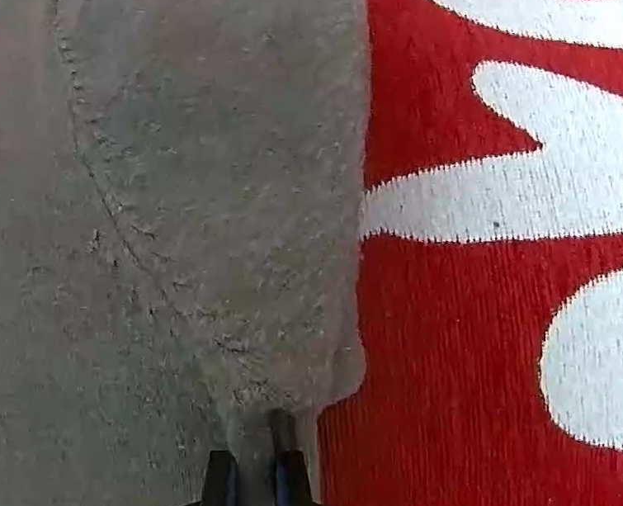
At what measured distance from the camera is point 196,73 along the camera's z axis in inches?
5.06

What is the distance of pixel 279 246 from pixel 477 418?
7.3cm

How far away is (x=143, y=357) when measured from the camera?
0.114 metres

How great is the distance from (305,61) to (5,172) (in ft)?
0.303

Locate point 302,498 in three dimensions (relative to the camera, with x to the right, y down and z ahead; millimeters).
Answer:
(-1, 48, 91)

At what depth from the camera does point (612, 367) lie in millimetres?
125

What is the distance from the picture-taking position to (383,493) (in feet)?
0.436

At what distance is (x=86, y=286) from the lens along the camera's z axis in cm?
11.9

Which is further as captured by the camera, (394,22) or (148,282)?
(394,22)

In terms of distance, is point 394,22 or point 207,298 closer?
point 207,298

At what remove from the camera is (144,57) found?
12.9 cm

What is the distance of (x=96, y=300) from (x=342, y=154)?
0.073 metres

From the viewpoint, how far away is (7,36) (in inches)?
5.78

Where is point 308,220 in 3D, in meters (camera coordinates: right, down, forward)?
(-0.001, -0.008, 0.122)

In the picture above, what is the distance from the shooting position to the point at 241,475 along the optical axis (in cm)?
10.5

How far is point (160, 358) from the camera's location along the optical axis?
113 millimetres

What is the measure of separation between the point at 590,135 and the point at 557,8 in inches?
2.04

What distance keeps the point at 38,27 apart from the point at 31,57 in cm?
1.3

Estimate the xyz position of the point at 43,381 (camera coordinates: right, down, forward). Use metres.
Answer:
(-0.071, 0.033, 0.117)

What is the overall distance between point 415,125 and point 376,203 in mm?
29
